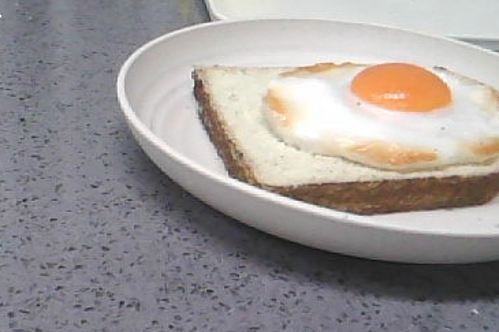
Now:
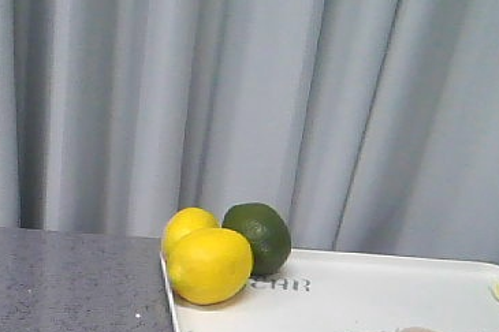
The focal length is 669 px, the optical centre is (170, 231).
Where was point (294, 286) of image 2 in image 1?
out of view
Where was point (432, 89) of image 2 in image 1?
out of view
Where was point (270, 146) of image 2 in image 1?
out of view
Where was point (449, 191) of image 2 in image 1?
out of view
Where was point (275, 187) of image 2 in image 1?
out of view
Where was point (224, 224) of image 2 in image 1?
out of view
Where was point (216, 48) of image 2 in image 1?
out of view
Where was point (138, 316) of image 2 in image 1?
out of view
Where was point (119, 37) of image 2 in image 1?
out of view
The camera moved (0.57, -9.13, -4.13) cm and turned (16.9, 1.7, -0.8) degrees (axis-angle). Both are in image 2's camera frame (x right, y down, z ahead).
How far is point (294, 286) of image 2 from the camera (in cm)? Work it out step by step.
In image 1: out of view, so can't triangulate
Depth ≈ 63.0 cm
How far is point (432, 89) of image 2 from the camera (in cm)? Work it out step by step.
In image 1: out of view, so can't triangulate
Depth ≈ 74.9 cm
